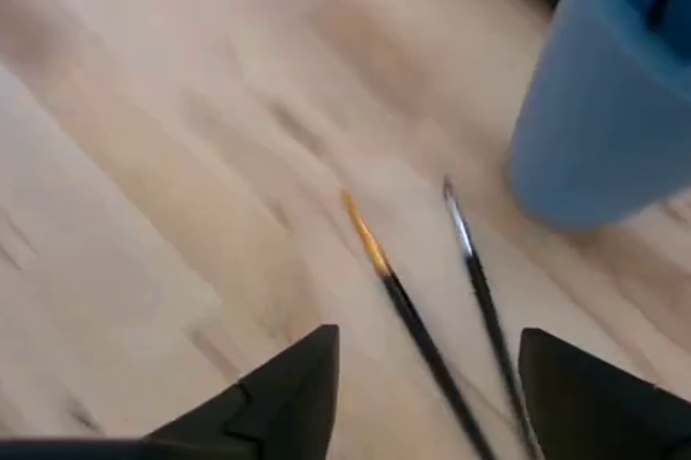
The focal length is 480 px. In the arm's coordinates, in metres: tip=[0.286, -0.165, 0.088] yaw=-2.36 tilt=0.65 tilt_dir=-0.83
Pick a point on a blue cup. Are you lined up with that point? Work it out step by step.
Blue cup: pixel (649, 108)
Where the gripper would land, going straight down: (403, 372)
Offset right in the picture: about 0.052 m
Offset up in the picture: about 0.055 m
Picture right, in the arm's axes = (cos(yaw), sin(yaw)) = (cos(-2.36), sin(-2.36)) = (-0.710, -0.704)
Picture up, in the arm's axes = (-sin(yaw), cos(yaw)) = (0.704, -0.710)
Move = offset right * picture right + offset up * picture up = 0.052 * (-0.710, -0.704) + 0.055 * (0.704, -0.710) = (0.002, -0.076) m
Target = tip + move = (0.286, -0.165) + (0.002, -0.076) = (0.288, -0.241) m
Length of the move = sqrt(0.002^2 + (-0.076)^2) = 0.076 m
Lined up (within 0.02 m)? 0.076 >= 0.02, so no
